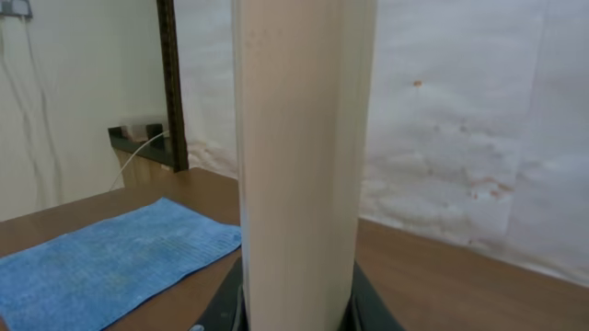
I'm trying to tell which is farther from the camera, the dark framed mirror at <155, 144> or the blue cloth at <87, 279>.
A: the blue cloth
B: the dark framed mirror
B: the dark framed mirror
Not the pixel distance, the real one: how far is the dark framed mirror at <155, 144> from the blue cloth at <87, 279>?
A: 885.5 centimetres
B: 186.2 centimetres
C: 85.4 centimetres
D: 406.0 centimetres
C: 85.4 centimetres
